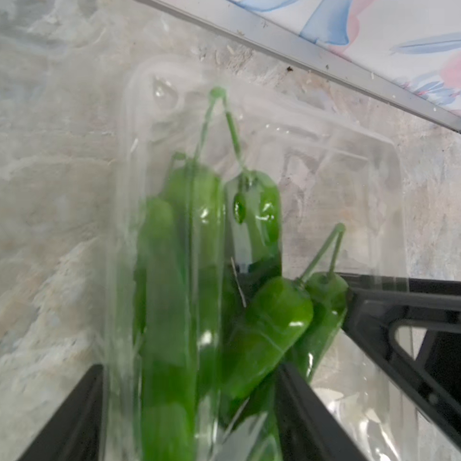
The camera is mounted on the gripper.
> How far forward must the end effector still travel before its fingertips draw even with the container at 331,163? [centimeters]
15.9
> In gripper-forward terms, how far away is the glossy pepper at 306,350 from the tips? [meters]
0.025
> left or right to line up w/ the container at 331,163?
right
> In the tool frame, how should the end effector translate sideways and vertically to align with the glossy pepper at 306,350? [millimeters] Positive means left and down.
-45, 21
